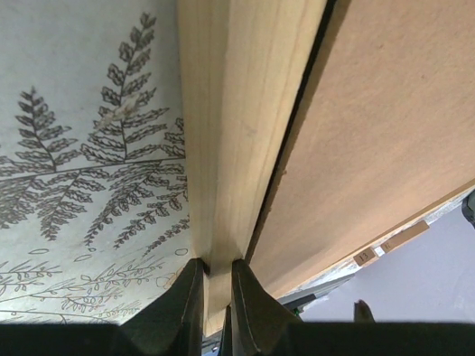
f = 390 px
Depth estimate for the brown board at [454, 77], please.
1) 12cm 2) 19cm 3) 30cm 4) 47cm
1
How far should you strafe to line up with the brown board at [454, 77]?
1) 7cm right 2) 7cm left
1
